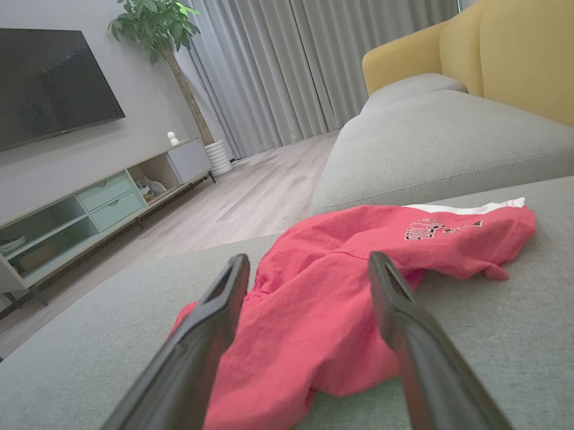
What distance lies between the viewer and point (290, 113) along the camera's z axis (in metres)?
3.741

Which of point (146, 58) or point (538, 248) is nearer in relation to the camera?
point (538, 248)

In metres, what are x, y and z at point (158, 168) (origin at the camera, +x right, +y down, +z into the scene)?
(-1.167, -0.418, 2.805)

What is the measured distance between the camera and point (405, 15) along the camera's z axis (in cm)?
296.3

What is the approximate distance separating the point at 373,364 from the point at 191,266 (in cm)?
36.7

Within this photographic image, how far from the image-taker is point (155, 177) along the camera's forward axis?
2867mm

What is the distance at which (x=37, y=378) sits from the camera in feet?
1.114

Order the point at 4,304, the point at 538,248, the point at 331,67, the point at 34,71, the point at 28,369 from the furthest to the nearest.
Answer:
1. the point at 331,67
2. the point at 34,71
3. the point at 4,304
4. the point at 28,369
5. the point at 538,248

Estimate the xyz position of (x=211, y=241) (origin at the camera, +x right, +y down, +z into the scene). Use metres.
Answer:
(-0.420, 0.153, 1.682)

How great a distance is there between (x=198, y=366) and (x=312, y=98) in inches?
149.75

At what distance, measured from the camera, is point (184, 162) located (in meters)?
2.871

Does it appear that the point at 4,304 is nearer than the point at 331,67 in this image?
Yes

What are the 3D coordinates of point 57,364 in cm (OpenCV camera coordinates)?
(-28.1, 18.2, 35.3)

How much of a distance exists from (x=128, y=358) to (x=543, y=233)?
1.385 feet

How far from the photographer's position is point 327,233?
0.300 m

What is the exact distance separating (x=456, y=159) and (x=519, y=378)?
1.620 ft

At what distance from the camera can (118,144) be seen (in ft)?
8.938

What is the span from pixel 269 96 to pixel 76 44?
6.349 feet

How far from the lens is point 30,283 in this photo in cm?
164.1

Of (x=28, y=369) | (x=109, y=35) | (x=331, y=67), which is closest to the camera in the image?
(x=28, y=369)

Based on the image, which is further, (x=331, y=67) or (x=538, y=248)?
(x=331, y=67)

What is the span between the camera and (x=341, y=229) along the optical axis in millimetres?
304

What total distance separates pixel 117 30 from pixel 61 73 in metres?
0.922
